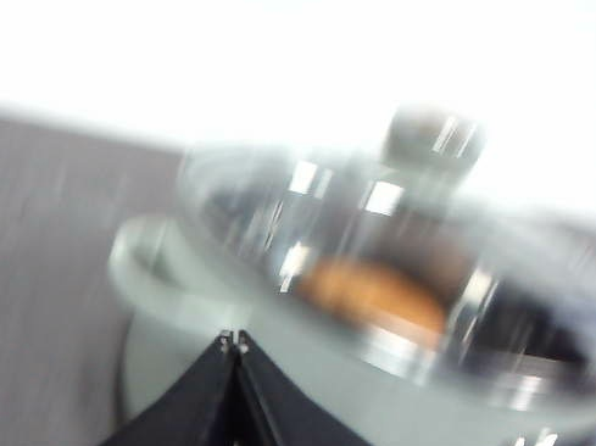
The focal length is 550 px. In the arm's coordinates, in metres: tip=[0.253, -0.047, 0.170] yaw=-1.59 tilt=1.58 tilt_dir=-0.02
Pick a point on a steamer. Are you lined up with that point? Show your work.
Steamer: pixel (322, 384)
Where the gripper would land if it went straight down: below the image
Gap right in the image ≈ 0.045 m
Gap up in the image ≈ 0.056 m
Image right, in the arm's axes = (cos(yaw), sin(yaw)) = (cos(-1.59), sin(-1.59)) = (-0.019, -1.000)
Image up, in the arm's axes = (-sin(yaw), cos(yaw)) = (1.000, -0.019)
Move = gap right × image right + gap up × image up = 0.045 × (-0.019, -1.000) + 0.056 × (1.000, -0.019) = (0.055, -0.046) m
New position = tip + move = (0.253, -0.047) + (0.055, -0.046) = (0.308, -0.093) m
Distance to move = √(0.055² + (-0.046)²) = 0.072 m
Lined up (within 0.02 m)? 0.072 ≥ 0.02, so no
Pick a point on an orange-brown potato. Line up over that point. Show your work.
Orange-brown potato: pixel (371, 291)
Where the gripper would land if it went straight down: below the image
Gap right in the image ≈ 0.102 m
Gap up in the image ≈ 0.191 m
Image right, in the arm's axes = (cos(yaw), sin(yaw)) = (cos(-1.59), sin(-1.59)) = (-0.019, -1.000)
Image up, in the arm's axes = (-sin(yaw), cos(yaw)) = (1.000, -0.019)
Move = gap right × image right + gap up × image up = 0.102 × (-0.019, -1.000) + 0.191 × (1.000, -0.019) = (0.189, -0.106) m
New position = tip + move = (0.253, -0.047) + (0.189, -0.106) = (0.442, -0.153) m
Distance to move = √(0.189² + (-0.106)²) = 0.217 m
Lined up before the move (within 0.02 m)? 0.217 ≥ 0.02, so no
